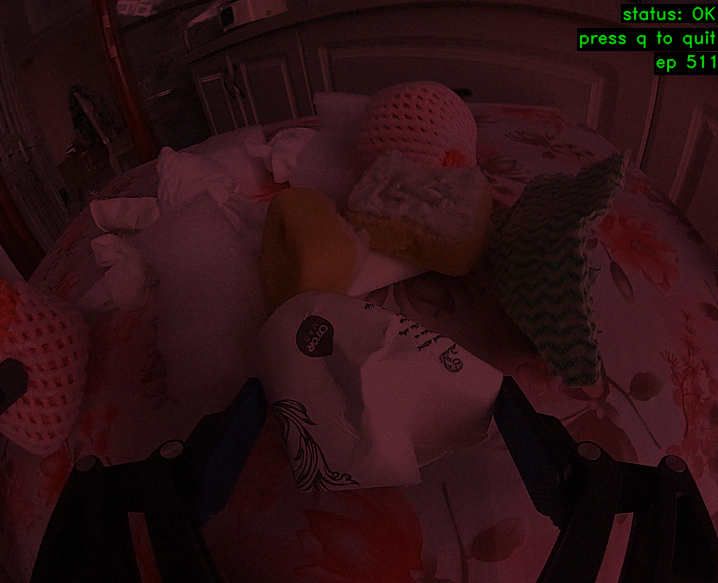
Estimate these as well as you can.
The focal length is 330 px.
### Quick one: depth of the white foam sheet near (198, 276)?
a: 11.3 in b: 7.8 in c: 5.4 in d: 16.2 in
c: 5.4 in

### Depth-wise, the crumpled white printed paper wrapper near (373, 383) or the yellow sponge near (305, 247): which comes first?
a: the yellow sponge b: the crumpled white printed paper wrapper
b: the crumpled white printed paper wrapper

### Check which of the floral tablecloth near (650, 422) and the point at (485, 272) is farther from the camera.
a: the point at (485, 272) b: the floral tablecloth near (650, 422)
a: the point at (485, 272)

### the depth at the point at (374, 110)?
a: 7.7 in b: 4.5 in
a: 7.7 in

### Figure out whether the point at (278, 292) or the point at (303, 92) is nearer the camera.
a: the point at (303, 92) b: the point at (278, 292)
b: the point at (278, 292)

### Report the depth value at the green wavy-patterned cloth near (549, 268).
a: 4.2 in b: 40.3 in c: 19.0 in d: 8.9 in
a: 4.2 in

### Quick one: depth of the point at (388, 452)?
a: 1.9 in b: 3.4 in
b: 3.4 in

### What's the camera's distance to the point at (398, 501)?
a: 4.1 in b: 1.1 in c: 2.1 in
a: 4.1 in

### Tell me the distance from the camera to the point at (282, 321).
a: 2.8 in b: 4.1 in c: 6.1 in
b: 4.1 in

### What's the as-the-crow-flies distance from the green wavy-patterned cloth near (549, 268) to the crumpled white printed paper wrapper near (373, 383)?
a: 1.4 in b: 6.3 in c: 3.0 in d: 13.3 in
c: 3.0 in

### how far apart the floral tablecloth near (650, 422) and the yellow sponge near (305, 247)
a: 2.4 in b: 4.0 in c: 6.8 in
c: 6.8 in

